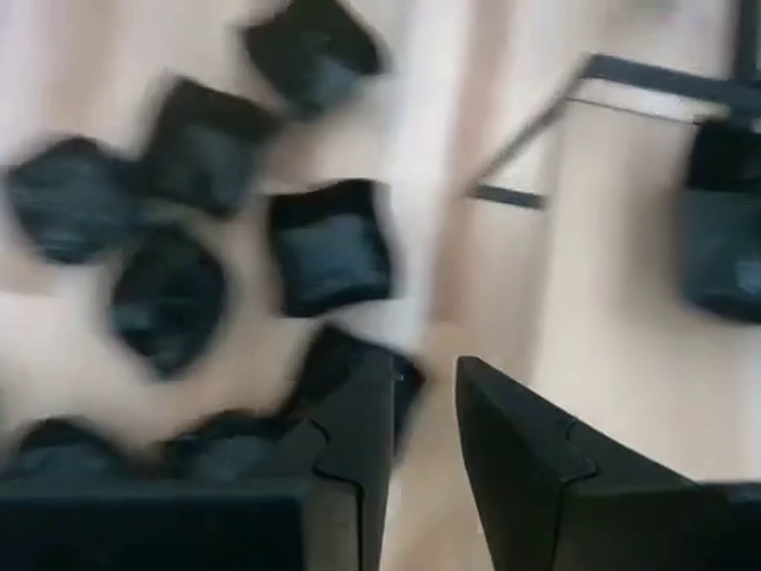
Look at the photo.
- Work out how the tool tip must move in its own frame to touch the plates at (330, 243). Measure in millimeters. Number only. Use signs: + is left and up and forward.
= [43, -41, 238]
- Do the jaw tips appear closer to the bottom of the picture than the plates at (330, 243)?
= yes
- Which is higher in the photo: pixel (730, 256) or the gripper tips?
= pixel (730, 256)
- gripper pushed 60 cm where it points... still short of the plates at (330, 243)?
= no
